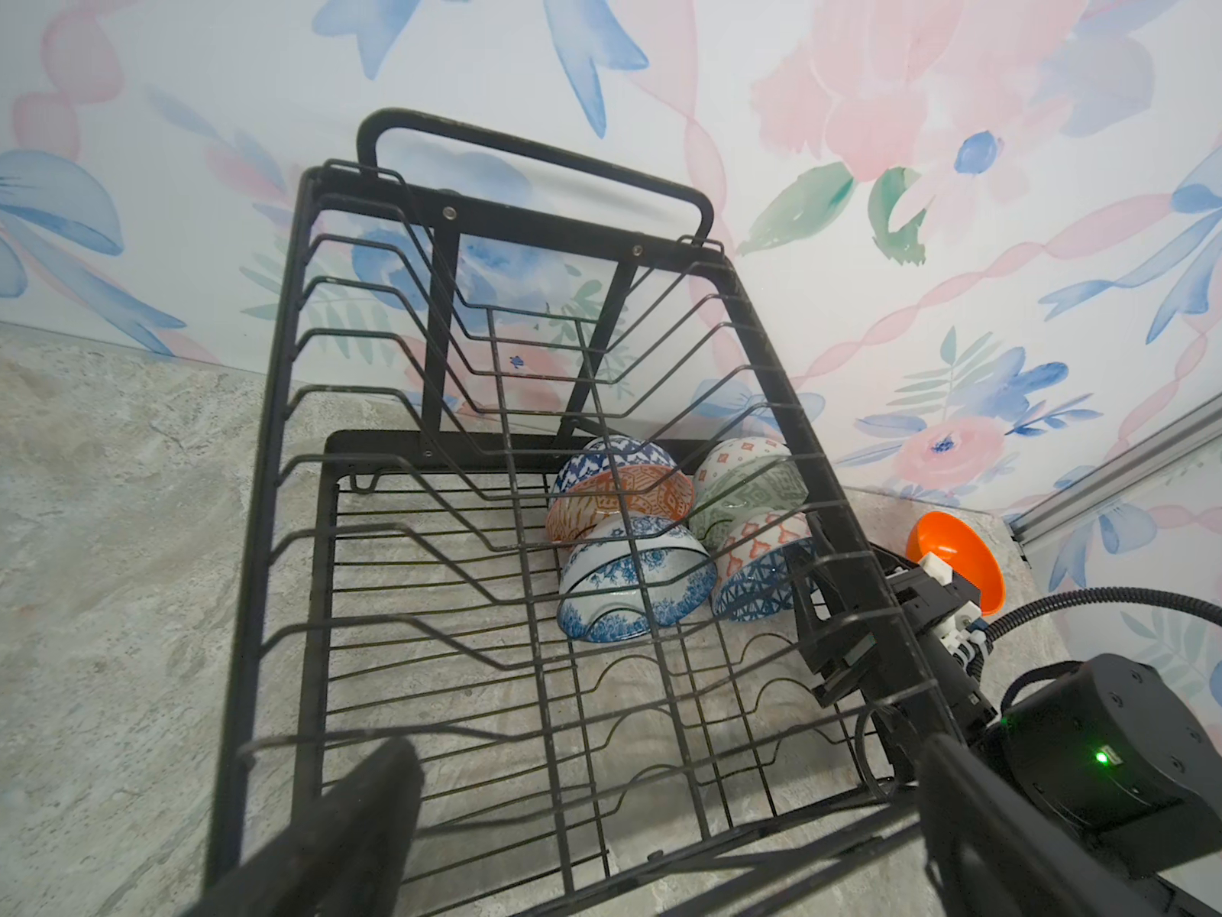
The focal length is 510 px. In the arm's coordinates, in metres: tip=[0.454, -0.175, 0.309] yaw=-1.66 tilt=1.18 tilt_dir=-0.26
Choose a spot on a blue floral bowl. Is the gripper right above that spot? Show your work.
Blue floral bowl: pixel (602, 619)
Spot straight below the gripper: (475, 874)
Error right in the image: about 0.056 m
Error up in the image: about 0.145 m
Image right, in the arm's axes = (cos(yaw), sin(yaw)) = (cos(-1.66), sin(-1.66)) = (-0.089, -0.996)
Image up, in the arm's axes = (-sin(yaw), cos(yaw)) = (0.996, -0.089)
Move = error right * image right + error up * image up = 0.056 * (-0.089, -0.996) + 0.145 * (0.996, -0.089) = (0.139, -0.069) m
Target = tip + move = (0.454, -0.175) + (0.139, -0.069) = (0.593, -0.244) m
Length of the move = sqrt(0.139^2 + (-0.069)^2) = 0.155 m
Lined up (within 0.02 m)? 0.155 >= 0.02, so no
